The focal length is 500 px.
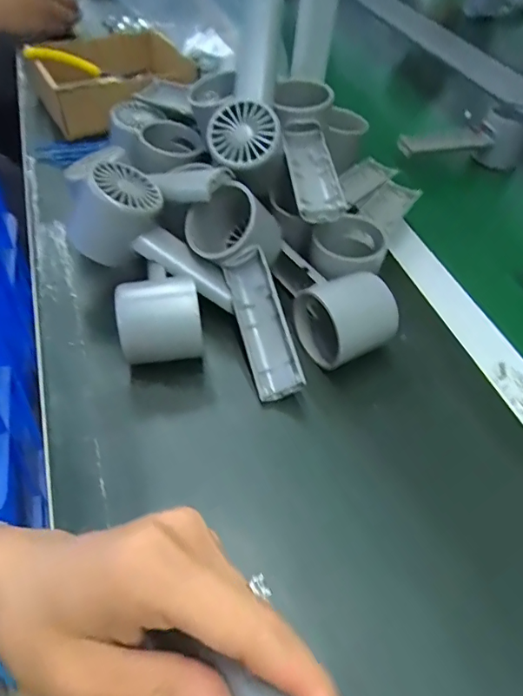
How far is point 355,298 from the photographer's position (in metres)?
0.332

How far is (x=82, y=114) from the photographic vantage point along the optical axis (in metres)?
0.536

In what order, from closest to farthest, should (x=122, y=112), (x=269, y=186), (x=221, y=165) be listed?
(x=221, y=165)
(x=269, y=186)
(x=122, y=112)

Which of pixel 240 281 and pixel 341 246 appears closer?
pixel 240 281

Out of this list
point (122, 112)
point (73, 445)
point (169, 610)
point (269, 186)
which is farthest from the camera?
point (122, 112)

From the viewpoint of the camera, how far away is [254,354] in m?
0.346

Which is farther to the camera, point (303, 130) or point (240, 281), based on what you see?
point (303, 130)

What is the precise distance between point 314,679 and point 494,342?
30.4 centimetres

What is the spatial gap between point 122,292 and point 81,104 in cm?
31.2

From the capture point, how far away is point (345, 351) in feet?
1.073

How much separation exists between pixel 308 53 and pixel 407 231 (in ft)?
0.810

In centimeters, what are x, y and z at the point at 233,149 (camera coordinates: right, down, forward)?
(-2.0, -14.2, 35.7)

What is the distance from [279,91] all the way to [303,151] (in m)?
0.049

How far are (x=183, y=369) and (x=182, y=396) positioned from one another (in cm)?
1.9

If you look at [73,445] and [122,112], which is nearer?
[73,445]

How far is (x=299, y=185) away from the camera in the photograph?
36.4 centimetres

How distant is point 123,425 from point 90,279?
13.6cm

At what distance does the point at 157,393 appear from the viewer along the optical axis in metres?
0.340

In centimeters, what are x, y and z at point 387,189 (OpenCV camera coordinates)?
(11.5, -14.5, 45.8)

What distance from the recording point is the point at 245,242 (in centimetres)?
34.1

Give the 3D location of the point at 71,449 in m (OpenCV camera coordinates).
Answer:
(-0.119, 0.064, 0.314)

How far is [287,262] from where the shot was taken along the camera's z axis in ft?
1.255

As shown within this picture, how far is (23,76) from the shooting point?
578 millimetres
